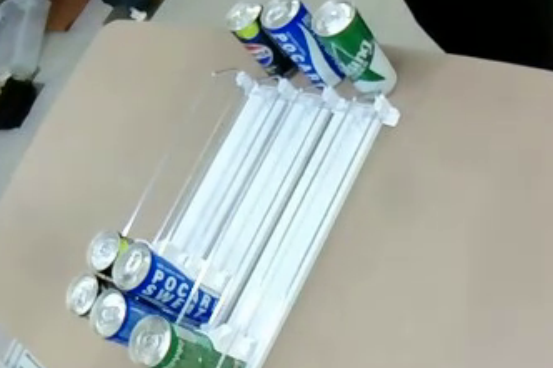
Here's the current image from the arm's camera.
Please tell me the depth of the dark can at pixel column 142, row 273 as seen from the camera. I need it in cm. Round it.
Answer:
The range from the camera to the dark can at pixel column 142, row 273 is 60 centimetres.
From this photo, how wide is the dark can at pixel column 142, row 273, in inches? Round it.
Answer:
The dark can at pixel column 142, row 273 measures 2 inches across.
